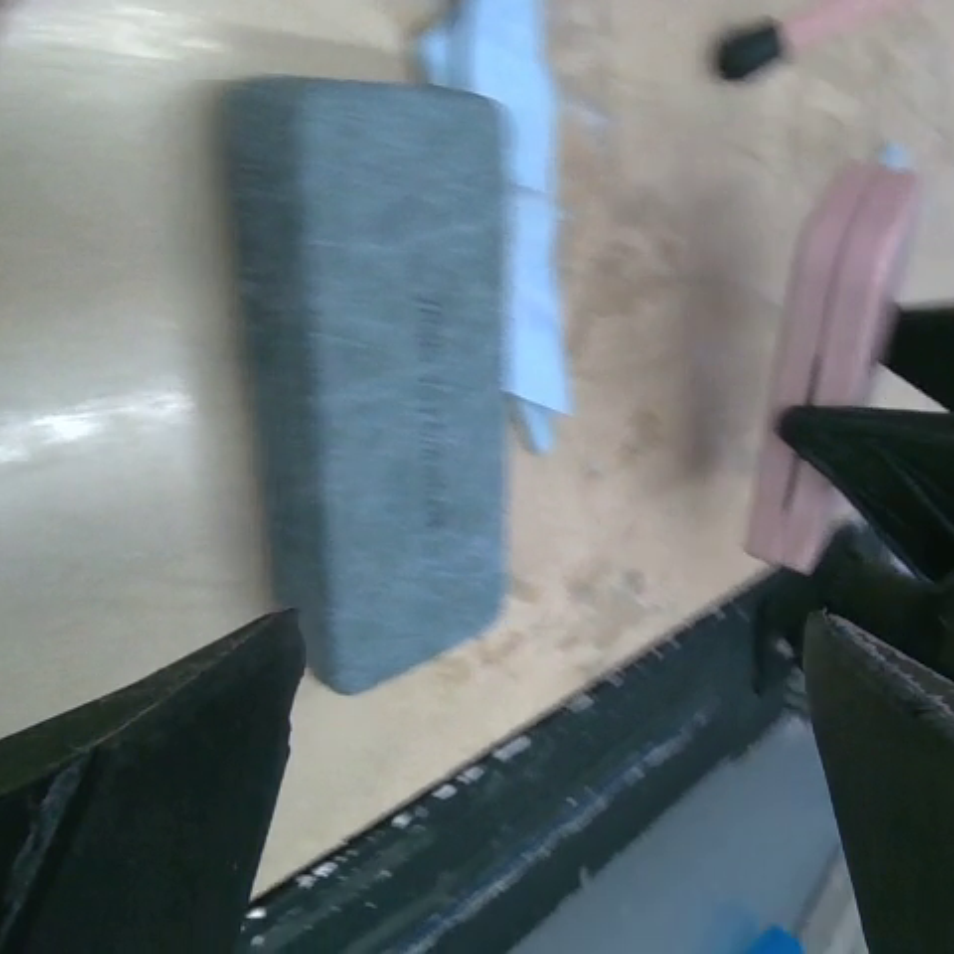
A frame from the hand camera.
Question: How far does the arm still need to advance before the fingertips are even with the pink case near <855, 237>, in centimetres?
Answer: approximately 17.6 cm

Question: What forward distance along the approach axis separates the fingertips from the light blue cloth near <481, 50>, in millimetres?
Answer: approximately 170 mm

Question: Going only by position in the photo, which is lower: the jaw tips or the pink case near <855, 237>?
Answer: the jaw tips

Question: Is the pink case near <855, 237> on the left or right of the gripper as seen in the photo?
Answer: right

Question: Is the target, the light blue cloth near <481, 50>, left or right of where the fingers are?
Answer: left

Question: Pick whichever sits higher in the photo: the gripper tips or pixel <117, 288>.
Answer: pixel <117, 288>

